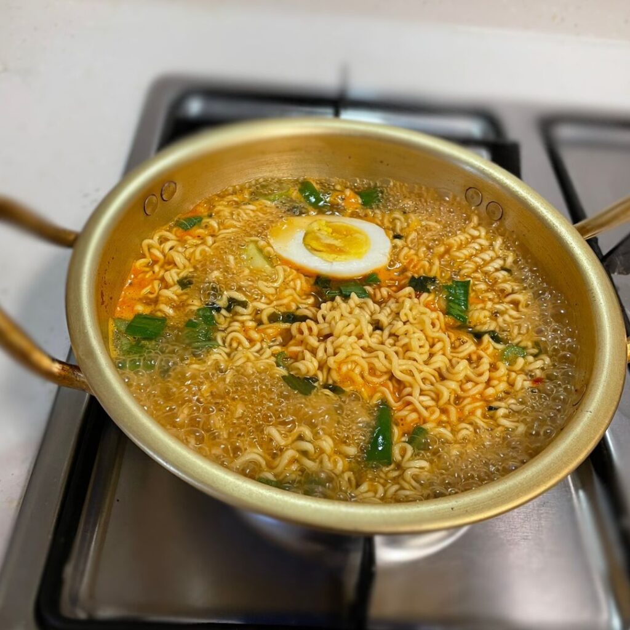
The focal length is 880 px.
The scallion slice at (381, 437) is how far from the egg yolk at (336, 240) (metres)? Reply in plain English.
Straight-line distance, the egg yolk at (336, 240) to the scallion slice at (381, 437): 0.102 metres.
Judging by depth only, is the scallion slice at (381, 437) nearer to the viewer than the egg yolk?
yes
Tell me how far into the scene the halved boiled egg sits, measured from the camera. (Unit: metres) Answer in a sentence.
The distance from the camera to the halved boiled egg comes out to 0.391 metres.
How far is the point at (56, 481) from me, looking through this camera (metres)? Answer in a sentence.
The point at (56, 481) sits 0.327 metres from the camera.
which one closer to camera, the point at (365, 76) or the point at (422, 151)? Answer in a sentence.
Between the point at (365, 76) and the point at (422, 151), the one that comes first in depth is the point at (422, 151).
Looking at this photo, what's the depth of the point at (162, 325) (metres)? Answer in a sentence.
The point at (162, 325) appears at a camera distance of 0.353 metres.
